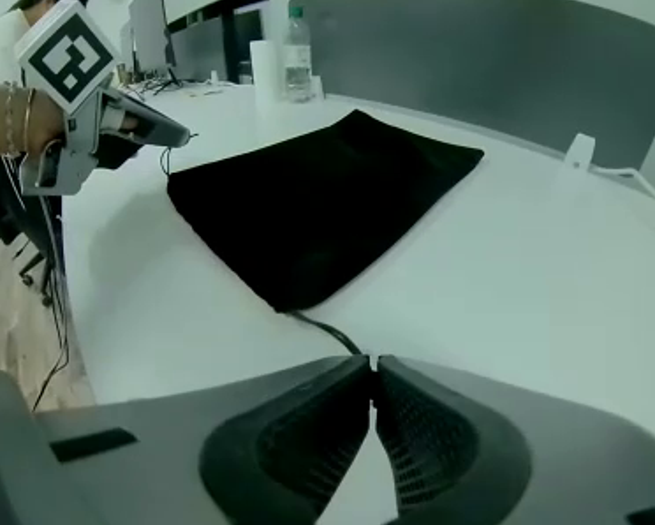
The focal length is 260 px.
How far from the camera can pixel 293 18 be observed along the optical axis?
0.450 m

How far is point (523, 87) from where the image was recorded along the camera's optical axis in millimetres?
290

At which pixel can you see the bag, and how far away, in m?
[319,203], 0.265 m

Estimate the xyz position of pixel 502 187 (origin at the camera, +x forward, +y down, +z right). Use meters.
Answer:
(0.269, -0.088, 0.210)

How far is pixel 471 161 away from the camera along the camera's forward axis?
29.7 cm

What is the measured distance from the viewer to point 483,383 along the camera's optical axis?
3.18 inches

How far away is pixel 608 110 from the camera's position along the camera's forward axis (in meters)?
0.215

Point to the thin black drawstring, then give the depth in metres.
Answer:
(331, 333), 0.171 metres

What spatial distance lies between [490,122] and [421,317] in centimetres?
40.3

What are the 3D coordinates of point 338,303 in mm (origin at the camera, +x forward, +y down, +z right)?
(187, 29, 8)

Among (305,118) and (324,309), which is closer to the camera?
(324,309)

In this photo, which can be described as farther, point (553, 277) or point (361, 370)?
point (553, 277)

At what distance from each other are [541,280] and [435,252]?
0.093 metres

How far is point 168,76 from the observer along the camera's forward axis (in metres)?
1.069

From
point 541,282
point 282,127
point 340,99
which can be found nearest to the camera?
point 541,282

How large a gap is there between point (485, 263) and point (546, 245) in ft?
0.253

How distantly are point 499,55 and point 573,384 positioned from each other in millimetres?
458

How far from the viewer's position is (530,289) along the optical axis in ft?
0.561

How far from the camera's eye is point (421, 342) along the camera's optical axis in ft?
0.525
